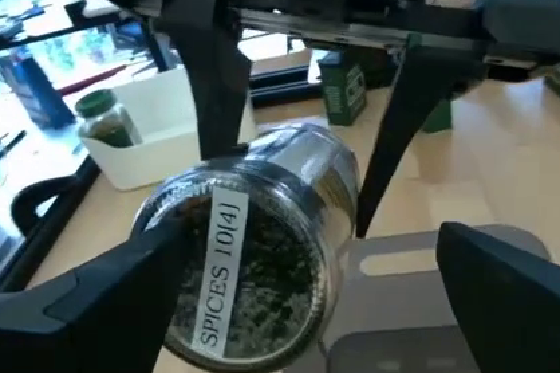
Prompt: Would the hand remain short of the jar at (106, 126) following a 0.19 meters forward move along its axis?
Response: yes

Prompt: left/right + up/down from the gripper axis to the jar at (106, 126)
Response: left 7.5 inches; down 2.6 inches

